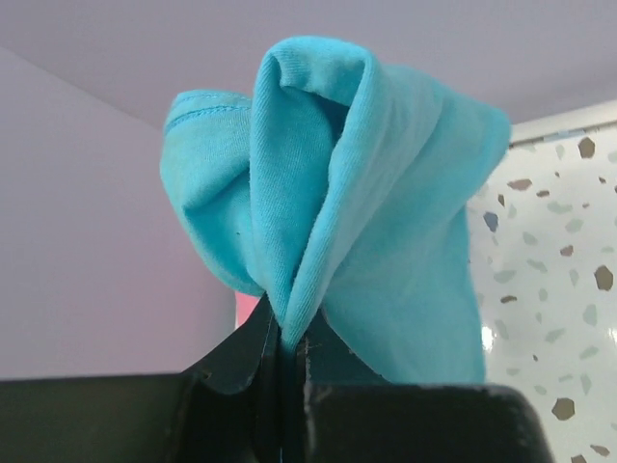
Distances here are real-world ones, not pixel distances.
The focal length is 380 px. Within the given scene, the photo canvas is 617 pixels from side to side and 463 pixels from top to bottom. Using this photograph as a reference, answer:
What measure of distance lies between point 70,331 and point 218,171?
347 millimetres

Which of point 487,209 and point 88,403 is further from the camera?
point 487,209

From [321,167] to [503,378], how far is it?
320mm

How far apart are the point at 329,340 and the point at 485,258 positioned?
31.8 centimetres

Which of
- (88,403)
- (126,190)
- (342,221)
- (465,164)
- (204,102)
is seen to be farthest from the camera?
(126,190)

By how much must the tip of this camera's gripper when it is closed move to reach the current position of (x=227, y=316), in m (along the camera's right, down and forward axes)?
(-0.114, 0.090, 0.375)

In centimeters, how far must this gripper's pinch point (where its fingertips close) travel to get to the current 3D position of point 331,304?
1.8

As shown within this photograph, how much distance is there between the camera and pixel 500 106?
1.200 ft

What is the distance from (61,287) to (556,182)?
483 millimetres

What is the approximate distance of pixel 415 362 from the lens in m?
0.152

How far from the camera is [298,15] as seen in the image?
272 mm

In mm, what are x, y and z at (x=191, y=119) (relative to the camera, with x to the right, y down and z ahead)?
(-40, -38, 122)

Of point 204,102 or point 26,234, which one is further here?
point 26,234

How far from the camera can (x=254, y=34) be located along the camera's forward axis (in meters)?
0.292

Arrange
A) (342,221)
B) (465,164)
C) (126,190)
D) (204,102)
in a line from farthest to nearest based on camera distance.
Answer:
(126,190), (465,164), (204,102), (342,221)

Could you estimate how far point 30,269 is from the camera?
0.344m

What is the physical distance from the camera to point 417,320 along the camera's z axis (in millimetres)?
154

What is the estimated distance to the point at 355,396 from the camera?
3.2cm

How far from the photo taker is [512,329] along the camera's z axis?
33.8 cm

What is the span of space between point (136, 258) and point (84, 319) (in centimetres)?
8.4

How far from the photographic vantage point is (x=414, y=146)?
0.133 meters

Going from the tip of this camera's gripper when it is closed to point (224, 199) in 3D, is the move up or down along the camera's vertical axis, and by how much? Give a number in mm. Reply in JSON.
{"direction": "up", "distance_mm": 36}

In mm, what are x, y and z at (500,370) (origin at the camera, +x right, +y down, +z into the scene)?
(167, 123, 335)

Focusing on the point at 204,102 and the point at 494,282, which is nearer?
the point at 204,102

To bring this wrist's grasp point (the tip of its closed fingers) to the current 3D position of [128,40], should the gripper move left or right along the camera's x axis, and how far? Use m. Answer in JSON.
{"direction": "left", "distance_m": 0.146}

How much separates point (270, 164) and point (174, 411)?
0.075 meters

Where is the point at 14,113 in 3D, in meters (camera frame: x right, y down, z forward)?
(-0.279, -0.113, 0.346)
